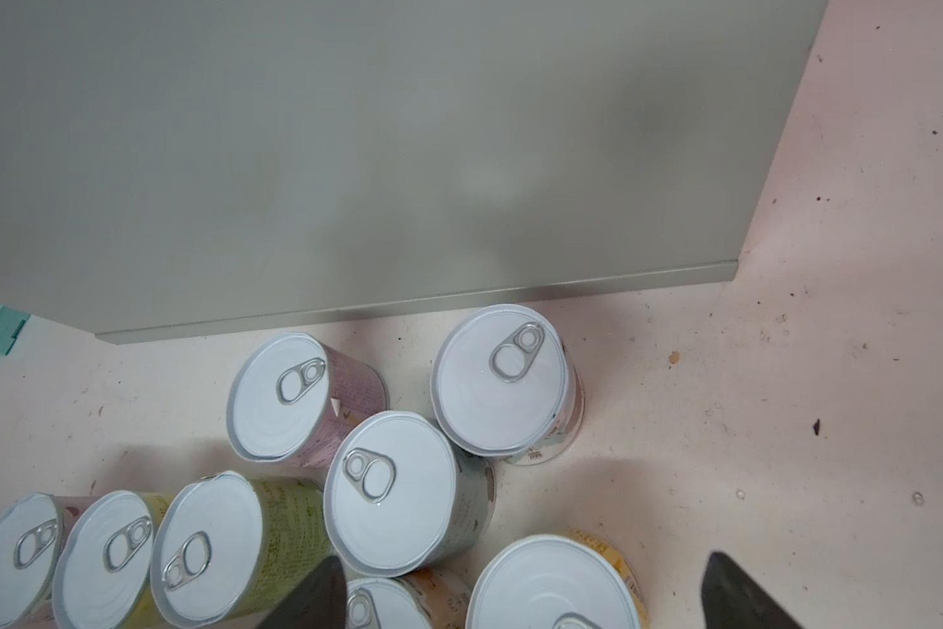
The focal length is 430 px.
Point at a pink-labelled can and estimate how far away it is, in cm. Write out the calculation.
Pixel: (505, 382)
Opposite edges: (438, 421), (568, 359)
Size in pixels = √((568 − 438)² + (421 − 359)²) = 144 px
Actual size ≈ 7.3 cm
Distance = focal length × actual size / size in pixels = 430 × 7.3 / 144 = 21.8 cm
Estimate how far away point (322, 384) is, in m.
0.25
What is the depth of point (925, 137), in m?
0.26
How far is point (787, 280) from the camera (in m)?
0.26
